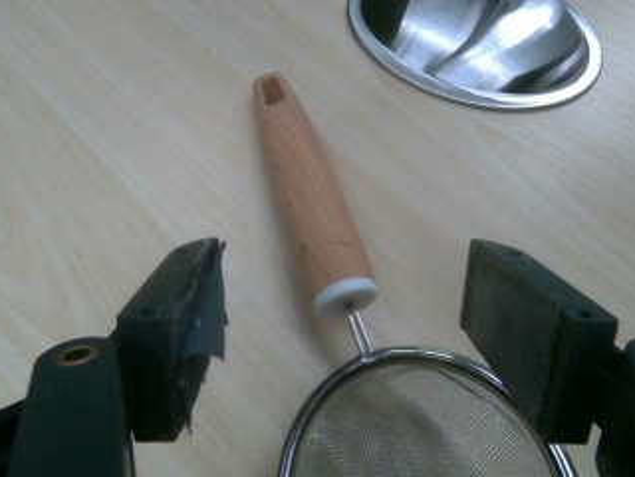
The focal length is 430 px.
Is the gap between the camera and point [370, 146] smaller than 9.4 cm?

no

